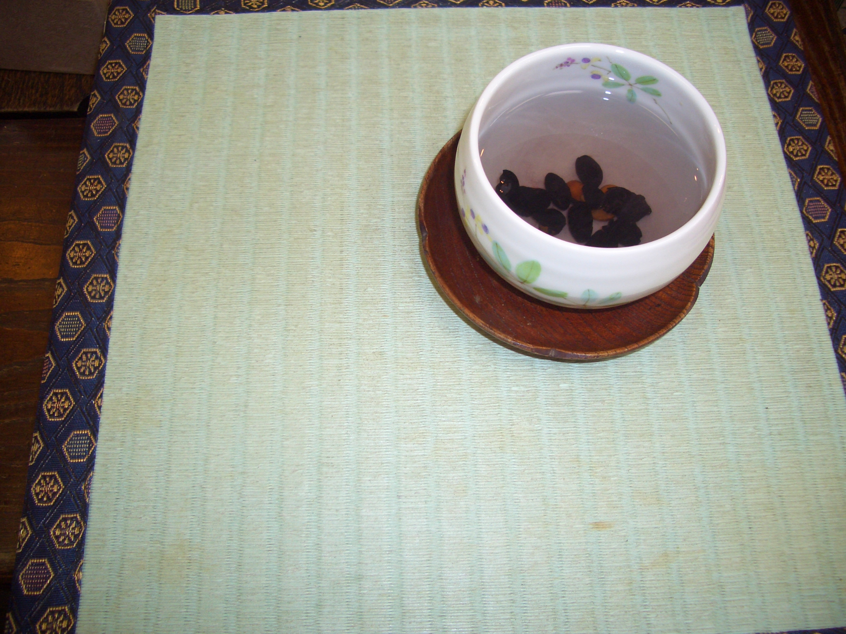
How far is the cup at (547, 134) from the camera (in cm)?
32.7
